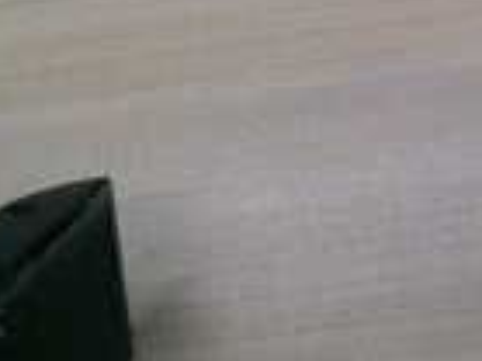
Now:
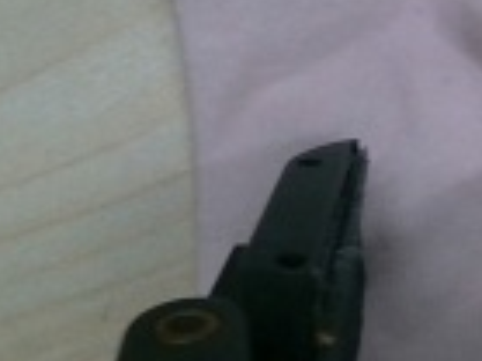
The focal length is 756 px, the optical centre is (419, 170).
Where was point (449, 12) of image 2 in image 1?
out of view
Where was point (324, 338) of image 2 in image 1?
on the gripper
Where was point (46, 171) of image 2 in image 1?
out of view
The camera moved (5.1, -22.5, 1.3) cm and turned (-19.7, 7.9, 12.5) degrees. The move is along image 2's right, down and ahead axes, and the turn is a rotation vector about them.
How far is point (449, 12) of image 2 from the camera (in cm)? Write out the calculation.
Match in image 1: out of view, so can't triangulate
Depth by eye ≈ 11.4 cm
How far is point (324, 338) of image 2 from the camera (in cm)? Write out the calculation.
Match in image 1: it moves with the camera, so can't triangulate
Depth by eye ≈ 7.1 cm
